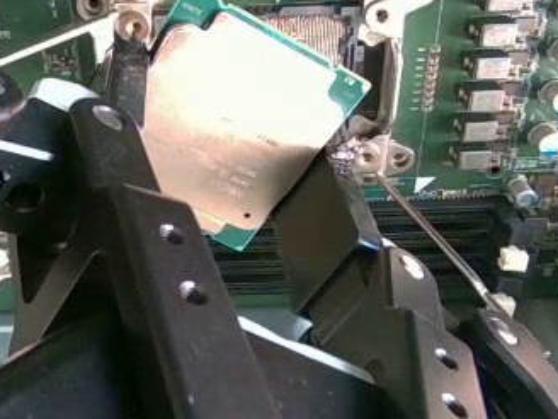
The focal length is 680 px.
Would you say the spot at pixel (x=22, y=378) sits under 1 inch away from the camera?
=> nope
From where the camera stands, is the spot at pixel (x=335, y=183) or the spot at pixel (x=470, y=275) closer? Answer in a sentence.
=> In the depth comparison of the spot at pixel (x=335, y=183) and the spot at pixel (x=470, y=275), the closer one is the spot at pixel (x=335, y=183).
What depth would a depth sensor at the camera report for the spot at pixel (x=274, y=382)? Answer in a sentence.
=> Looking through the camera, the spot at pixel (x=274, y=382) is about 3.3 inches away.
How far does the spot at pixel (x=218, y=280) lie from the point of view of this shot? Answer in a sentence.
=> Seen from the camera, the spot at pixel (x=218, y=280) lies at a depth of 3.3 inches.
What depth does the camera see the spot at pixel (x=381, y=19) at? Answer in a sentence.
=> The estimated depth of the spot at pixel (x=381, y=19) from the camera is 7.7 inches.
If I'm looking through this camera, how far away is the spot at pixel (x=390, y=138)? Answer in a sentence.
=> In this image, the depth of the spot at pixel (x=390, y=138) is roughly 8.8 inches.
